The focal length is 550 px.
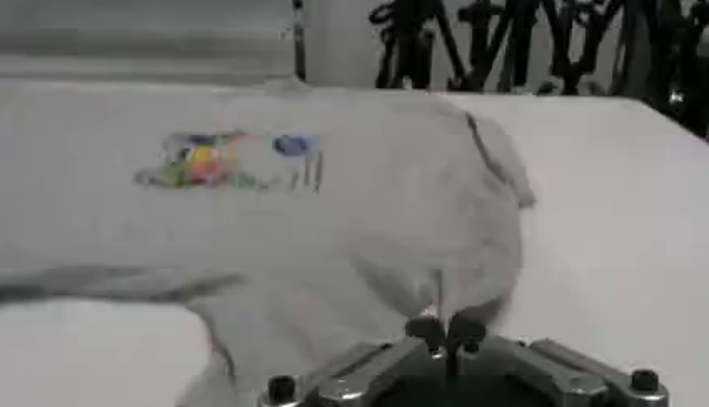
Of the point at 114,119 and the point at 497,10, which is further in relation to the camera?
the point at 497,10

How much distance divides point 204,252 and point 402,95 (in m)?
0.41

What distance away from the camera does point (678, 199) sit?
1.408ft

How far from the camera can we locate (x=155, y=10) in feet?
4.70

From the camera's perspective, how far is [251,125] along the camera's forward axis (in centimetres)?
59.7

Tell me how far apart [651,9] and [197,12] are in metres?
1.10

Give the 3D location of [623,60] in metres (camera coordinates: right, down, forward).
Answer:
(0.635, -0.339, 1.238)

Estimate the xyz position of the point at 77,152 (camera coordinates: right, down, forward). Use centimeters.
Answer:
(-24.6, -4.5, 53.4)

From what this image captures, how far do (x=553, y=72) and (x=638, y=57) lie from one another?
0.689 feet

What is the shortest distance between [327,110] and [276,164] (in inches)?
6.64

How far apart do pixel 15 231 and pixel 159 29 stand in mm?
1181

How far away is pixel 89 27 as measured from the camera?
1.45 m

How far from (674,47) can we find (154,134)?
119.6 centimetres

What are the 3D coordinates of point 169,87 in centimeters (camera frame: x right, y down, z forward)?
(-23.2, -14.7, 74.4)

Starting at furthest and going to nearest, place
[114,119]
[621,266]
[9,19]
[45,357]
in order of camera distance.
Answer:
[9,19] > [114,119] > [621,266] > [45,357]

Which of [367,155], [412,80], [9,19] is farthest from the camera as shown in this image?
[9,19]

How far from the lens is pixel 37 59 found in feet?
3.93

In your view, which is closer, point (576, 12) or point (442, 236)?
point (442, 236)

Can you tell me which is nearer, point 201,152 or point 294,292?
point 294,292

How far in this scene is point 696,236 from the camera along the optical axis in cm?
37.5

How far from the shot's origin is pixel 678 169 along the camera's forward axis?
0.49m

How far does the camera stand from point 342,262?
0.34m

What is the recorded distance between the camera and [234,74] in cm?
113.2
